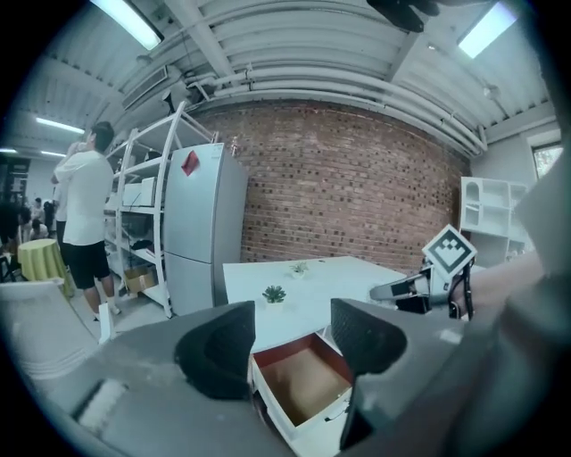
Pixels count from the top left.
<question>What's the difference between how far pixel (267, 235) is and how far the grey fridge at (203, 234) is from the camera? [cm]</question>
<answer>55.3 centimeters.</answer>
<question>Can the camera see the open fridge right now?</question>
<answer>No.</answer>
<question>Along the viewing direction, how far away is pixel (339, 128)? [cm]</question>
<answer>119.9 centimeters.</answer>
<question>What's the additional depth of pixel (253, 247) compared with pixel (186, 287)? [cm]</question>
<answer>52.6 centimeters.</answer>
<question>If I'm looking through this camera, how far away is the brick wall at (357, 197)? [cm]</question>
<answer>125.3 centimeters.</answer>
